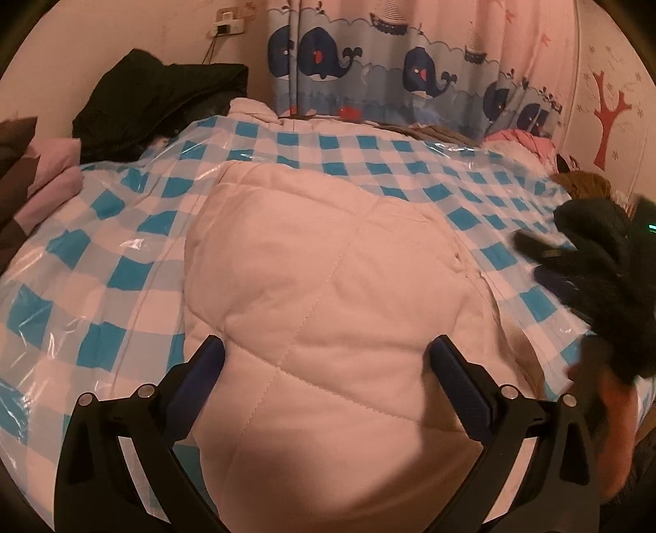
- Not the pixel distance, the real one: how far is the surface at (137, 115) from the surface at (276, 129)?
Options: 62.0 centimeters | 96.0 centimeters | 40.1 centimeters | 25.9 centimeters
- 40.1 centimeters
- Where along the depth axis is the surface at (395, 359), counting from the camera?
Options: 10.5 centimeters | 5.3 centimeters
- 10.5 centimeters
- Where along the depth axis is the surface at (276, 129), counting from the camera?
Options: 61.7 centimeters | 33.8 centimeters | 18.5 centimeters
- 61.7 centimeters
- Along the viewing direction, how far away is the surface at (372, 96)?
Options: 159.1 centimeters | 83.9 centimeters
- 83.9 centimeters
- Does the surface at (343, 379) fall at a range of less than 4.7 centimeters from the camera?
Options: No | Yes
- No
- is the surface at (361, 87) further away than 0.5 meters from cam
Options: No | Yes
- Yes
